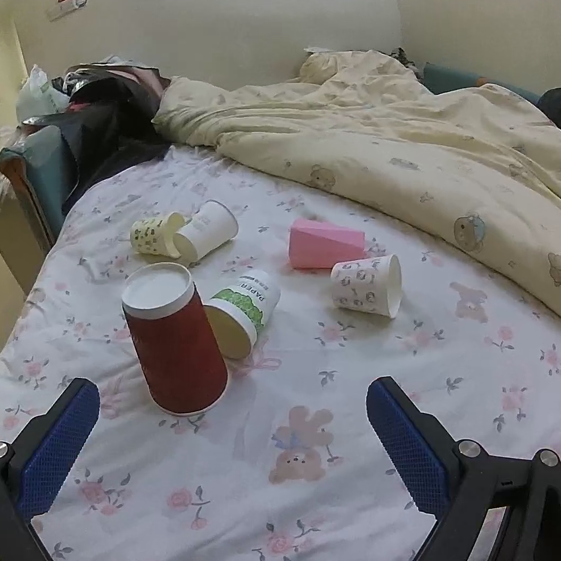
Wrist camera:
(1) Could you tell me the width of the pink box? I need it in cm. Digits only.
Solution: 5.9
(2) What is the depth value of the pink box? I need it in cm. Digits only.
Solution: 40.8
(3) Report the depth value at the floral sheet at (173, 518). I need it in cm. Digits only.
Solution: 21.2
